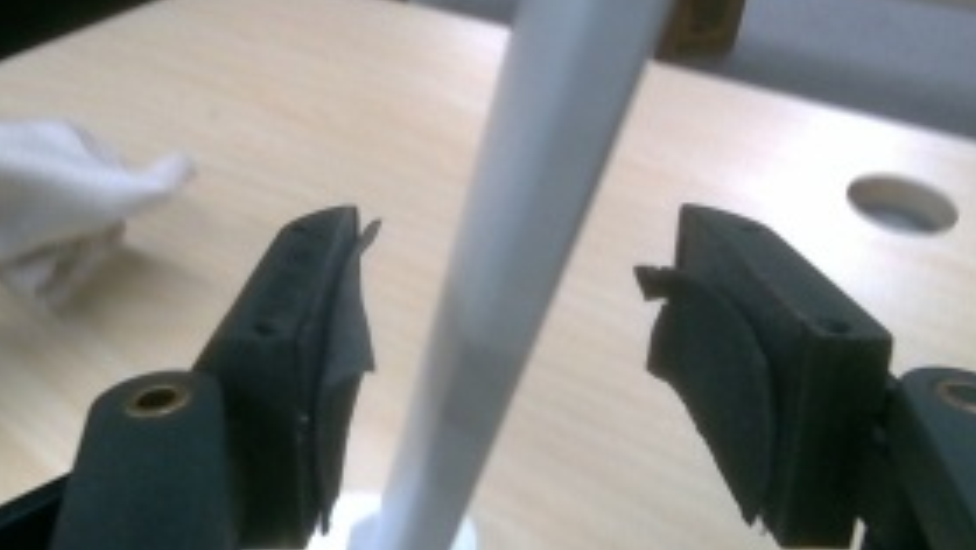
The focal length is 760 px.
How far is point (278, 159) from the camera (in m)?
0.420
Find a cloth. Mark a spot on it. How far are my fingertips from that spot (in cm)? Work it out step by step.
Where the fingertips would meet: pixel (510, 258), depth ≈ 11.2 cm
Cloth: pixel (40, 197), depth ≈ 28.4 cm
Ahead = object depth − fingertip depth = 28.4 − 11.2 = 17.2 cm
Right of the fingertips ≈ -16.3 cm
Down from the fingertips ≈ -1.3 cm
Total distance = √(ahead² + right² + down²) = √(17.2² + (-16.3)² + (-1.3)²) = 23.7 cm
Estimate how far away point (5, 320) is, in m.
0.322
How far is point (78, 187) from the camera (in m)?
0.289
